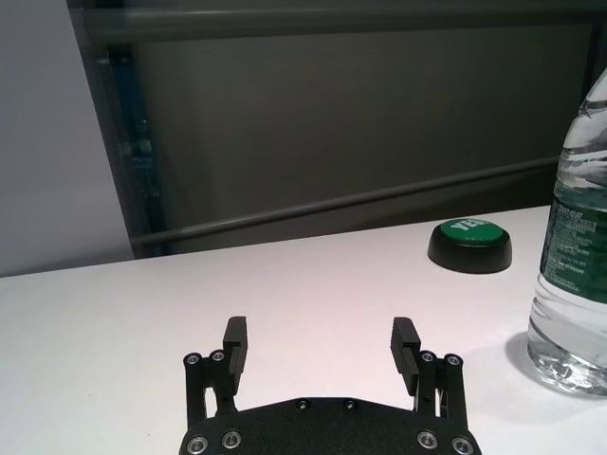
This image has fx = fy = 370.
In this image, is the spot at 233,32 over 40 centimeters away from the camera?
[A] Yes
[B] No
Answer: [A]
does the camera sit more than 30 centimeters from the spot at 166,267
[A] No
[B] Yes
Answer: [B]
Work out which of the spot at 236,113 and the spot at 144,245 is closer to the camera.
[A] the spot at 236,113
[B] the spot at 144,245
Answer: [B]
What depth does the camera see the spot at 252,257 at?
[A] 46.5 centimeters
[B] 24.2 centimeters
[C] 12.5 centimeters
Answer: [A]
Camera-to-spot at 549,157 range?
[A] 226.7 centimeters
[B] 110.4 centimeters
Answer: [B]
what depth is the spot at 469,380 at
[A] 48.8 centimeters
[B] 25.9 centimeters
[C] 92.0 centimeters
Answer: [B]
